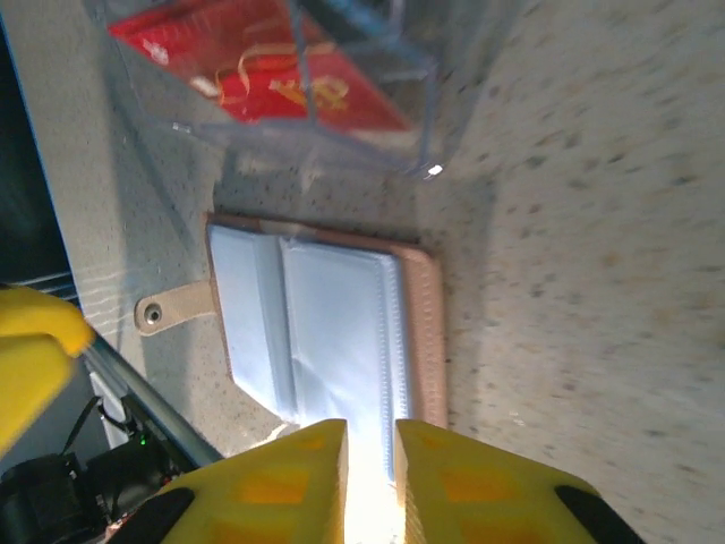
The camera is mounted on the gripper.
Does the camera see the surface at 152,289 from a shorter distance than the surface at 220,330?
No
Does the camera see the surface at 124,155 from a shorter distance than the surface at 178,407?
Yes
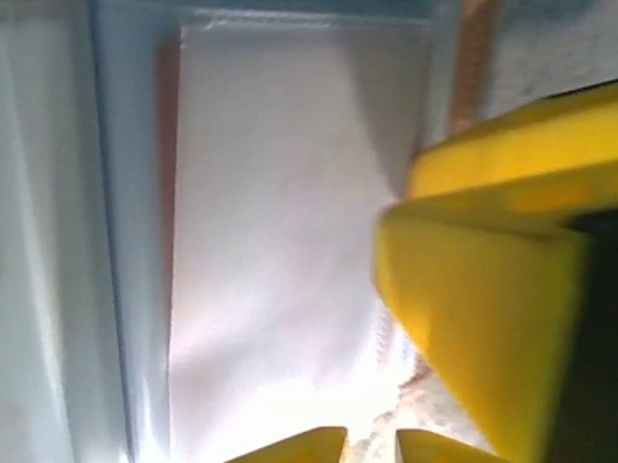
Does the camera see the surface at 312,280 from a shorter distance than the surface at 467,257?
No
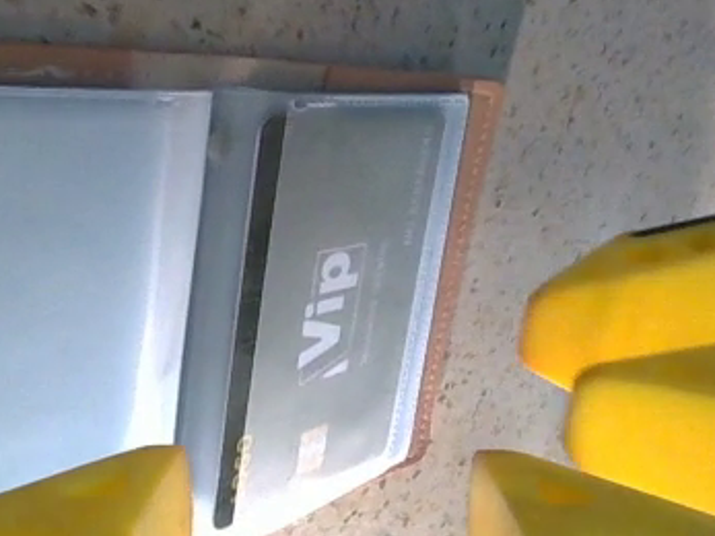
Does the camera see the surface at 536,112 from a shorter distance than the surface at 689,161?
Yes
